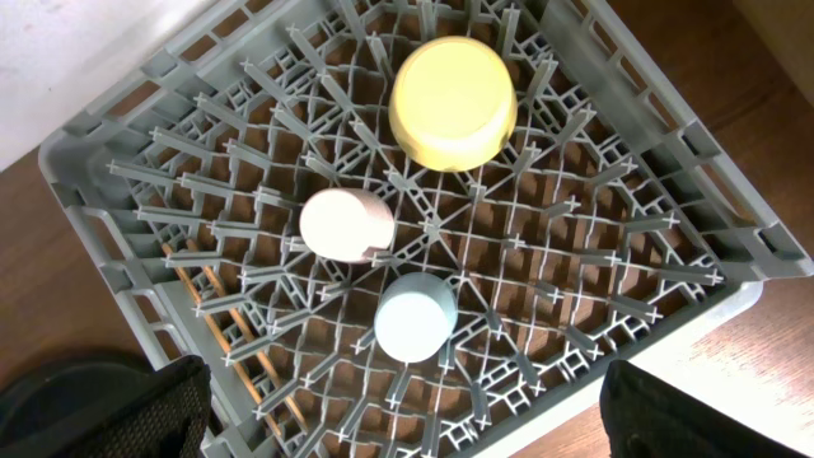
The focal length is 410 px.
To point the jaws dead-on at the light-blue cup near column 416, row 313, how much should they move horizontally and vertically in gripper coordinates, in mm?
Move 9 millimeters to the right and 127 millimeters down.
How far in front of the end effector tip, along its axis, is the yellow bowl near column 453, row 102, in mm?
Approx. 286 millimeters.
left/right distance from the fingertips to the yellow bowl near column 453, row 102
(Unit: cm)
Best guess: 4.0 centimeters to the right.
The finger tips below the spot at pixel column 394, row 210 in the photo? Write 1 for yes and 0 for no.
1.
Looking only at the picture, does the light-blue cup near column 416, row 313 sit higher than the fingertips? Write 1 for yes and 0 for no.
1.
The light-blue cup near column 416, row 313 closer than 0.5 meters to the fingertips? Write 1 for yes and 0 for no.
1
